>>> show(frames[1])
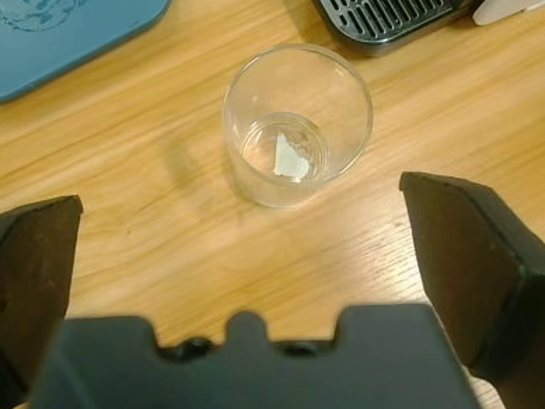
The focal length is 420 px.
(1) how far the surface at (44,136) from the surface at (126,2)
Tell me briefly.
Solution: About 11.0 centimeters.
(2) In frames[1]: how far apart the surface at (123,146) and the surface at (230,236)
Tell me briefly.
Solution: About 9.4 centimeters apart.
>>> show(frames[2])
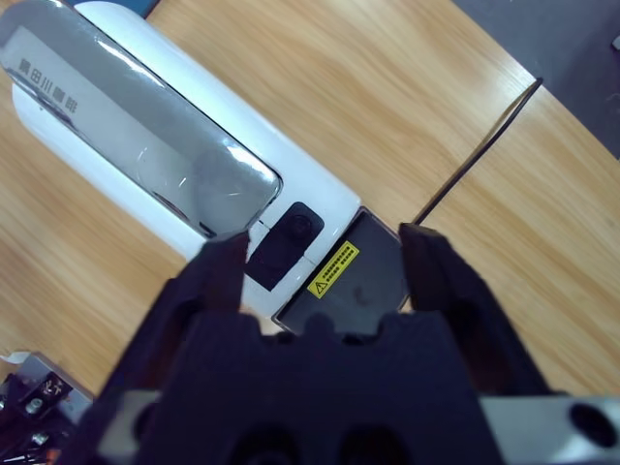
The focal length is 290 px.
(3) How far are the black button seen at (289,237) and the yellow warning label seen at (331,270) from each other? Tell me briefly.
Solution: It comes to 6.3 centimeters.
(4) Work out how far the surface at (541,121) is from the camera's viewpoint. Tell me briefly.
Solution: 37.7 centimeters from the camera.
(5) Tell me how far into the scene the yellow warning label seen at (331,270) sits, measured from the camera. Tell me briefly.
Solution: Roughly 20.4 centimeters.
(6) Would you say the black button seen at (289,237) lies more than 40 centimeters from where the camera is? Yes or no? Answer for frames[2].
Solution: no
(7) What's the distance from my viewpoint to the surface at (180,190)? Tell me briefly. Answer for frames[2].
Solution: I'd say 14.9 centimeters.
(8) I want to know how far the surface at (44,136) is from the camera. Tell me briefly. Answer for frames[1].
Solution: That's 27.2 centimeters.
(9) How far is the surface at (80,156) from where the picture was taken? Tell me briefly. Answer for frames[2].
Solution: The depth is 15.5 centimeters.
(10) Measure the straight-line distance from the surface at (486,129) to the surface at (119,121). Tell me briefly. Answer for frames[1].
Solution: I get 24.9 centimeters.
